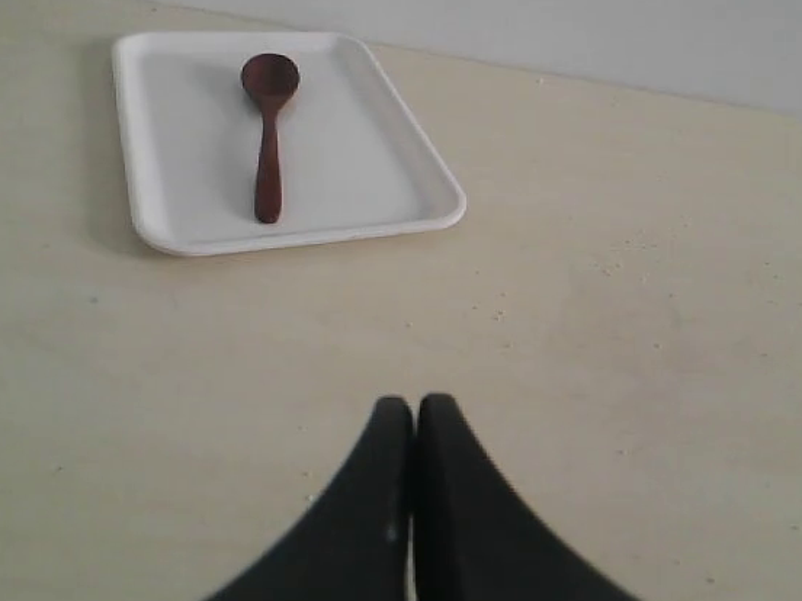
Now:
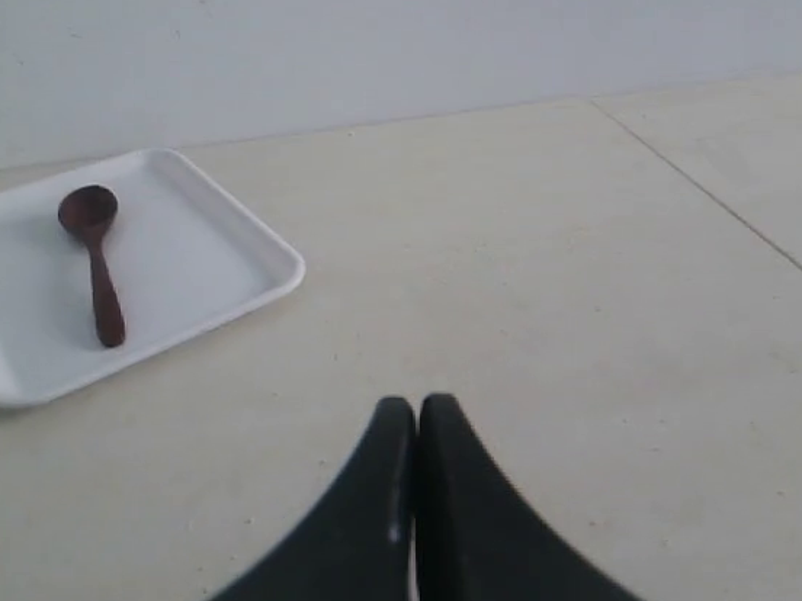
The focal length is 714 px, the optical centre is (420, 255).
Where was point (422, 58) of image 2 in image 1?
[643, 25]
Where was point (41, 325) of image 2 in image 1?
[204, 178]
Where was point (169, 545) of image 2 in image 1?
[277, 440]
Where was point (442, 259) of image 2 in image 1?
[606, 245]
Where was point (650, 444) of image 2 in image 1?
[789, 526]
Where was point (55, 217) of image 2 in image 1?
[239, 74]
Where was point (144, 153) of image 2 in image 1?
[334, 36]
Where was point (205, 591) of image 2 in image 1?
[302, 501]
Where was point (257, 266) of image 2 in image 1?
[418, 189]
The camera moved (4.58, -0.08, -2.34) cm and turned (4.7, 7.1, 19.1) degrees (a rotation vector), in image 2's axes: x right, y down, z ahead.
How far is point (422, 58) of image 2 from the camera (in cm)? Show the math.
Match in image 1: (643, 25)
Lens distortion: small
With the camera's turn undone = (643, 25) rotated by (-4.7, -7.1, -19.1) degrees = (473, 49)
Disparity in x = 473 - 422 = 51 px
Pixels from centre = 473 - 420 = 53 px
Depth = (focal length × move right - pixels from centre × move ahead) / disparity = (714 × 4.58 - 53 × (-2.34)) / 51 = (3270.12 - (-124.02)) / 51 = 3394.14 / 51 = 66.6 cm
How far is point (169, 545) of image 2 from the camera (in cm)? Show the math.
Match in image 1: (277, 440)
Lens distortion: small
With the camera's turn undone = (277, 440) rotated by (-4.7, -7.1, -19.1) degrees = (262, 563)
Disparity in x = 262 - 169 = 93 px
Pixels from centre = 262 - 420 = -158 px
Depth = (focal length × move right - pixels from centre × move ahead) / disparity = (714 × 4.58 - (-158) × (-2.34)) / 93 = (3270.12 - 369.72) / 93 = 2900.4 / 93 = 31.2 cm
